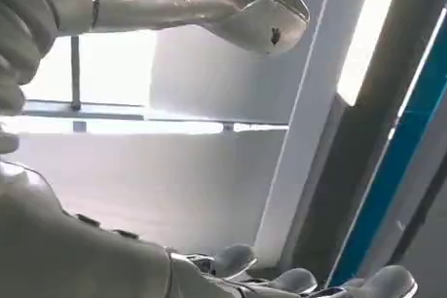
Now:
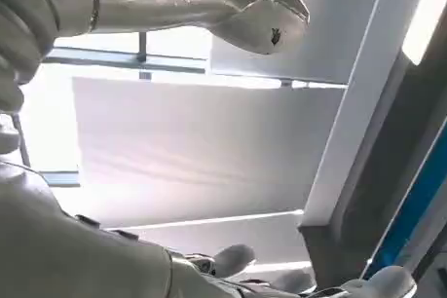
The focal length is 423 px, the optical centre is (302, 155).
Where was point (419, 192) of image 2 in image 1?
[362, 228]
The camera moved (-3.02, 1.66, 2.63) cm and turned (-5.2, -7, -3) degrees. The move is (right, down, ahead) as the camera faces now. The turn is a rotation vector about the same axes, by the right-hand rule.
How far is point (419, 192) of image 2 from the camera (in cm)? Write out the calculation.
In image 1: (362, 228)
Lens distortion: small
Corrected for the turn = (362, 228) rotated by (5.2, 7, 3) degrees = (412, 195)
Disparity in x = 412 - 419 = -7 px, too small to triangulate
Estimated depth: about 214.4 cm
